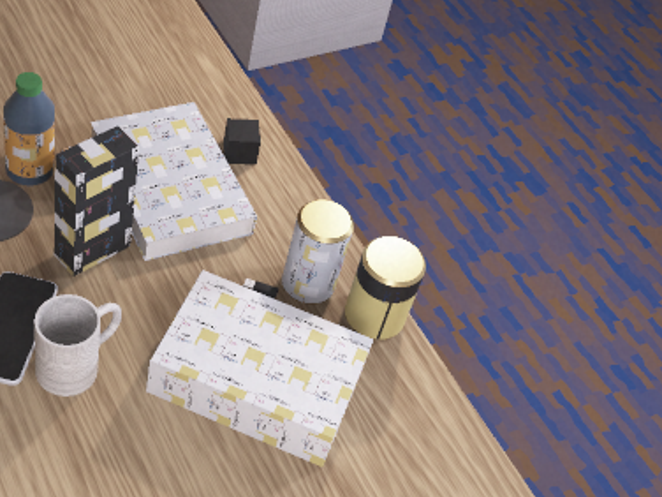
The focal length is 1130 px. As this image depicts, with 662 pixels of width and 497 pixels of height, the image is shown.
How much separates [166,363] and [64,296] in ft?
0.428

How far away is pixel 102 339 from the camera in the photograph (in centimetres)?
124.6

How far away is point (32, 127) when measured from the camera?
1.327 m

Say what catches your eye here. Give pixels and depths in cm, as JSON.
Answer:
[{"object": "can", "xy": [317, 251], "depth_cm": 128.8}, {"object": "book", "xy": [180, 184], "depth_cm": 140.4}, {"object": "box", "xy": [259, 367], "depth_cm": 121.9}, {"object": "cube", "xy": [242, 141], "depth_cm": 146.4}]

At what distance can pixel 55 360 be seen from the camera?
117.0cm

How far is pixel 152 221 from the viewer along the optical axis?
1.357 meters

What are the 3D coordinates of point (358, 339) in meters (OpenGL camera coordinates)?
(0.030, -0.101, -1.269)

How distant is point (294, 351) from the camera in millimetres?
1241

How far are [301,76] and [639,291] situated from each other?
0.916 m

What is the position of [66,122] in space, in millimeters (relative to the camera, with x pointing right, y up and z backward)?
(-355, 168, -1485)

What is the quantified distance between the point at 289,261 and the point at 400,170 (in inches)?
49.34

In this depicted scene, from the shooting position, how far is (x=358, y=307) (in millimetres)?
1323

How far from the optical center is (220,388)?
1192 mm

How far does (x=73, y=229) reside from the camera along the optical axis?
1.263 metres

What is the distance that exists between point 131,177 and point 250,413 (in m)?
0.300
